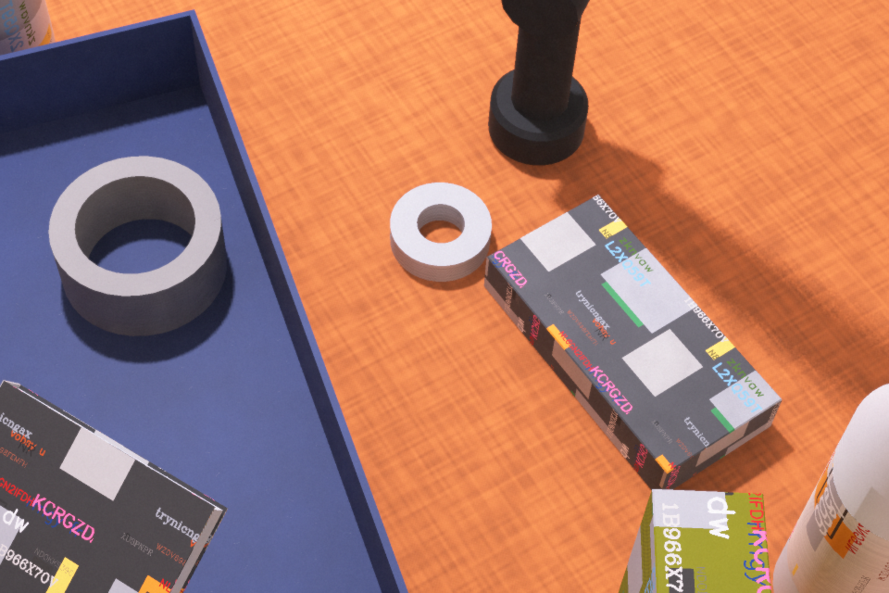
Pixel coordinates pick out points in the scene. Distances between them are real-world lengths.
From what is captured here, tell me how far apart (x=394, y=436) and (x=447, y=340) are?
0.078 meters

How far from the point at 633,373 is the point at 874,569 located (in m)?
0.208

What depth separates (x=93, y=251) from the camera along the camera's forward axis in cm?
106.0

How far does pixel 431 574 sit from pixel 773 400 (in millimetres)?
235

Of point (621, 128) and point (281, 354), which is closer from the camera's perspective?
point (281, 354)

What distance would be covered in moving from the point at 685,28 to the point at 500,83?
0.170m

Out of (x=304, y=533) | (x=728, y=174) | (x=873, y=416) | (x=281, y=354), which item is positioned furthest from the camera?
(x=728, y=174)

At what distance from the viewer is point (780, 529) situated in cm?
97.1

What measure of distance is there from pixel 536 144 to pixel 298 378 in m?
0.233

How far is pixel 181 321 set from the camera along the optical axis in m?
1.027

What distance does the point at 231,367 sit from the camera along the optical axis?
3.333 feet

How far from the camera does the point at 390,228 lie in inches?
41.70

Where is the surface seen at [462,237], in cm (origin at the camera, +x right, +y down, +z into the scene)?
(1.2, -3.9, 105.6)

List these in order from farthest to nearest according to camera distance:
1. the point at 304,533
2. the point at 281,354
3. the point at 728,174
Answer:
the point at 728,174 > the point at 281,354 > the point at 304,533

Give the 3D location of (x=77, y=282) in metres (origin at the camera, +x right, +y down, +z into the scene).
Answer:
(-0.228, -0.009, 0.991)

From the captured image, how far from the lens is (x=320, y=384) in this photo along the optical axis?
0.945 metres

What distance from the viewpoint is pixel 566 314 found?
100.6 centimetres

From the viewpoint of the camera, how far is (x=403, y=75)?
1.154 meters

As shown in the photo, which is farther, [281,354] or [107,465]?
[281,354]

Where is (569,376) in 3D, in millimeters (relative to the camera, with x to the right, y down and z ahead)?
(79, 51, 1007)

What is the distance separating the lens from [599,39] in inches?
46.41

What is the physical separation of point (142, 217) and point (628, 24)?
388 mm
